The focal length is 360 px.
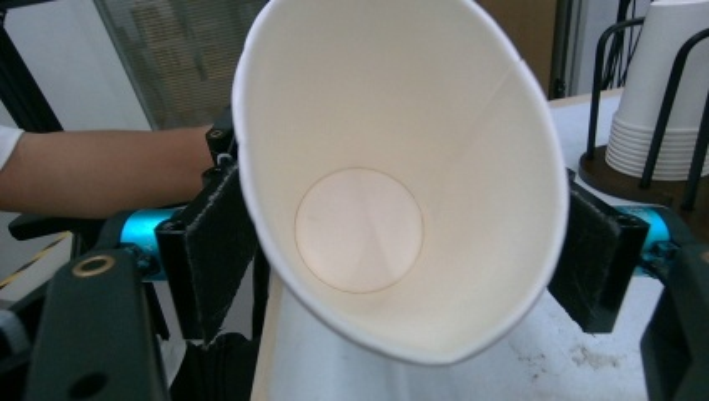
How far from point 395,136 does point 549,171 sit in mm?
54

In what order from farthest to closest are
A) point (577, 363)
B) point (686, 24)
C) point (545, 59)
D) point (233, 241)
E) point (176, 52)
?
point (545, 59) → point (176, 52) → point (686, 24) → point (577, 363) → point (233, 241)

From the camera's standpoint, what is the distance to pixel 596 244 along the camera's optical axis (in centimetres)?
8.4

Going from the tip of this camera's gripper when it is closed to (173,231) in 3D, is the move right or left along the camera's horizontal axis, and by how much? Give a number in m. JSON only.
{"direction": "left", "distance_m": 0.046}

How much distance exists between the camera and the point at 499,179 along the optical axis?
99mm

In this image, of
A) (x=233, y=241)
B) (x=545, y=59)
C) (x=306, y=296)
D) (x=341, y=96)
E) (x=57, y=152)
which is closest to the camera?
(x=306, y=296)

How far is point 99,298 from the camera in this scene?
0.204 ft

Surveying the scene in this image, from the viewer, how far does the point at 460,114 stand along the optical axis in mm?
123

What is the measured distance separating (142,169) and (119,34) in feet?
5.86

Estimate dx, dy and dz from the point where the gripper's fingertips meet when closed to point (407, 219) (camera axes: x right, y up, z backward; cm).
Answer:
(1.2, -0.1, -3.1)

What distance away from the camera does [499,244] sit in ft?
0.31

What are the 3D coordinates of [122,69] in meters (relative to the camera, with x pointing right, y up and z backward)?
(-1.119, 0.633, -1.746)

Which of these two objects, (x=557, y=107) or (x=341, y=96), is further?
(x=557, y=107)

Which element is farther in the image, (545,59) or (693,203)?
(545,59)

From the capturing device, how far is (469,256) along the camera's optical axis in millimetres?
102

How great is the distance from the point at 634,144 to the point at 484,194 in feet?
0.91

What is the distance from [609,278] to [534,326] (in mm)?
147

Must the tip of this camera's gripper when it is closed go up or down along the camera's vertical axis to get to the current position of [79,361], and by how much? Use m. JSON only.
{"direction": "down", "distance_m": 0.017}

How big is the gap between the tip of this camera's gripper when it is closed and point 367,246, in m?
0.04

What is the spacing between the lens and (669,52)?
26.3cm

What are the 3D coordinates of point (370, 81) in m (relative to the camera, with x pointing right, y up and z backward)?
(0.005, 0.040, -0.123)

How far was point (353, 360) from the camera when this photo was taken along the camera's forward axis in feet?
0.70

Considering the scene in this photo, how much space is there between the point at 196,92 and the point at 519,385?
2.02m

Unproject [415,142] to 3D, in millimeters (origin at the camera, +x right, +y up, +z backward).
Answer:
(21, 20, -126)

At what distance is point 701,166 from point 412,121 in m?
0.24

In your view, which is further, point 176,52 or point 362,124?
point 176,52

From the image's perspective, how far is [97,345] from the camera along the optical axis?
0.05 meters
